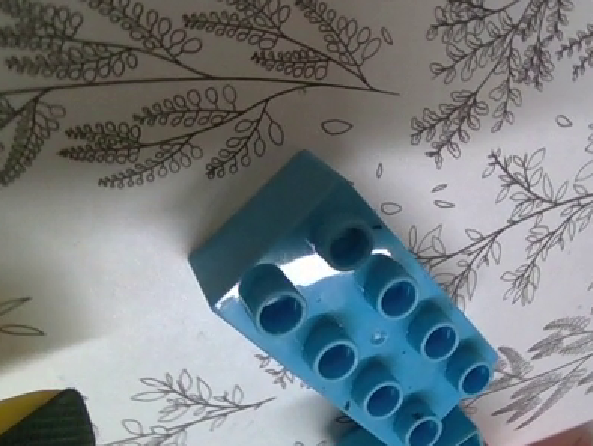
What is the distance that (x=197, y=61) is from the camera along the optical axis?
0.337ft

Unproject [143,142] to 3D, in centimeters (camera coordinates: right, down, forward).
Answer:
(-2.6, -1.4, 10.5)

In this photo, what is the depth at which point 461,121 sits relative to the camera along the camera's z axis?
0.126 m

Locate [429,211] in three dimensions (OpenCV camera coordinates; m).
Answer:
(0.031, -0.003, 0.132)

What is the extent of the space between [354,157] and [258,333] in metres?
0.041

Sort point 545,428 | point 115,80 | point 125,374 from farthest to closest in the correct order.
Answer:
point 545,428 > point 125,374 > point 115,80

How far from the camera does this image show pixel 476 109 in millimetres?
126

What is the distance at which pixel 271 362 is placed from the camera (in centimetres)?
13.2

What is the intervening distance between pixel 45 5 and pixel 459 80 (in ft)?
0.259

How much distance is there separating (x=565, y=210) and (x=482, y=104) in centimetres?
4.3

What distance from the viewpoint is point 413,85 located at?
0.389 ft

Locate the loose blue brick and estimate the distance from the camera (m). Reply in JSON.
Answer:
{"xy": [349, 344], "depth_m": 0.107}

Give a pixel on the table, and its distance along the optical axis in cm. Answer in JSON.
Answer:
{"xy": [101, 33], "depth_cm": 9.6}

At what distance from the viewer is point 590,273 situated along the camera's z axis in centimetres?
16.1

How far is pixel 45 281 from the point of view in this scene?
108 millimetres

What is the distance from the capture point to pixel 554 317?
6.37 inches

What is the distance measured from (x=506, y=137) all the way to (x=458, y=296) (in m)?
0.041

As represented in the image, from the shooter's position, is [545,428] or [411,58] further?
[545,428]
